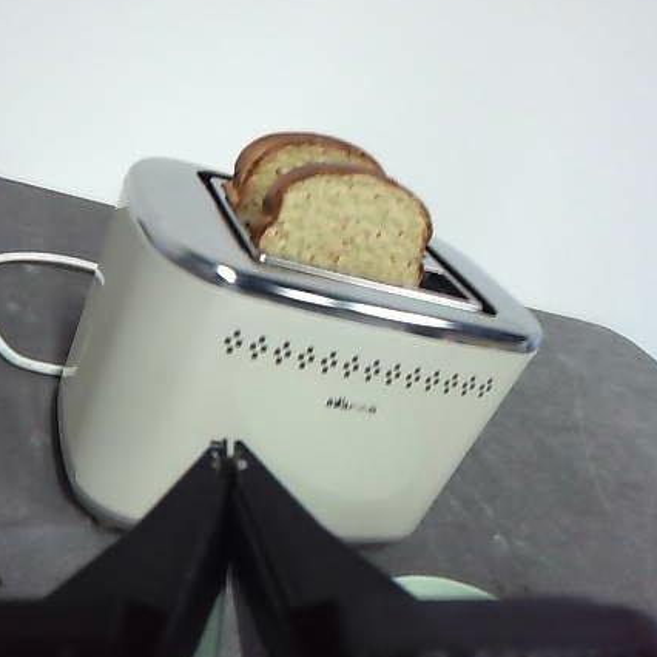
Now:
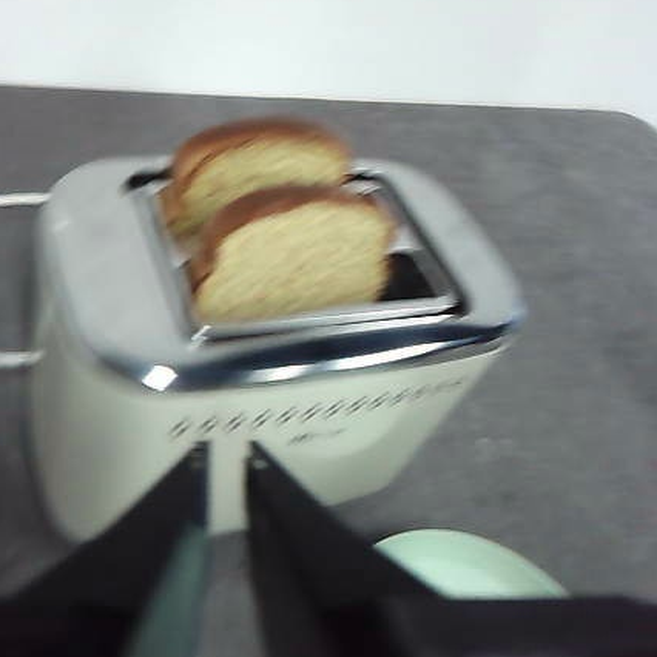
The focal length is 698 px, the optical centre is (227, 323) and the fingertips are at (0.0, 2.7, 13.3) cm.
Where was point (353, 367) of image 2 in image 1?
[395, 320]
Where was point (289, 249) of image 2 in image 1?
[339, 219]
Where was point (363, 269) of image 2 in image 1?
[399, 263]
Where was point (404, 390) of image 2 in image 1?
[437, 373]
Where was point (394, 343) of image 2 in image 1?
[429, 314]
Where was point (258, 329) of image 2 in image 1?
[310, 270]
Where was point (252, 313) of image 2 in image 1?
[305, 263]
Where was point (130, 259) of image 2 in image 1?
[202, 204]
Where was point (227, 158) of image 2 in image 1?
[287, 153]
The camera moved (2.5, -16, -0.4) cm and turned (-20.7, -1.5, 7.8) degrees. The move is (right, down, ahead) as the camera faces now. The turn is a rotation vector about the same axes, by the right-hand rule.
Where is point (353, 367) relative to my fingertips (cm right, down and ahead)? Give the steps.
Match in image 1: (395, 320)
Lens distortion: small
With the camera's turn undone = (395, 320) rotated by (20.7, 1.5, -7.8) degrees = (408, 28)
Parallax in y = 28 - 367 = -339 px
Pixels from centre = 28 - 323 = -295 px
Depth = (focal length * move down - pixels from centre * move ahead) / parallax = (698 * (-16) - (-295) * (-0.4)) / (-339) = (-11168 - 118) / (-339) = -11286 / (-339) = 33.3 cm
Right of the camera = (x - centre x) * depth / focal length = (353 - 227) * 33.3 / 698 = 6.0 cm
Down from the camera = (y - centre y) * depth / focal length = (367 - 323) * 33.3 / 698 = 2.1 cm
From the fingertips = (right, down, depth) - fingertips = (6.0, 2.1, 33.3) - (0.0, 2.7, 13.3) = (6.0, -0.6, 20.0) cm
Between the fingers? no
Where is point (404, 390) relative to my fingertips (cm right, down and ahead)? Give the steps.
Match in image 1: (437, 373)
Lens distortion: small
With the camera's turn undone = (437, 373) rotated by (20.7, 1.5, -7.8) degrees = (455, 82)
Parallax in y = 82 - 390 = -308 px
Pixels from centre = 82 - 323 = -241 px
Depth = (focal length * move down - pixels from centre * move ahead) / parallax = (698 * (-16) - (-241) * (-0.4)) / (-308) = (-11168 - 96.4) / (-308) = -11264.4 / (-308) = 36.6 cm
Right of the camera = (x - centre x) * depth / focal length = (404 - 227) * 36.6 / 698 = 9.3 cm
Down from the camera = (y - centre y) * depth / focal length = (390 - 323) * 36.6 / 698 = 3.5 cm
From the fingertips = (right, down, depth) - fingertips = (9.3, 3.5, 36.6) - (0.0, 2.7, 13.3) = (9.3, 0.8, 23.3) cm
Between the fingers? no
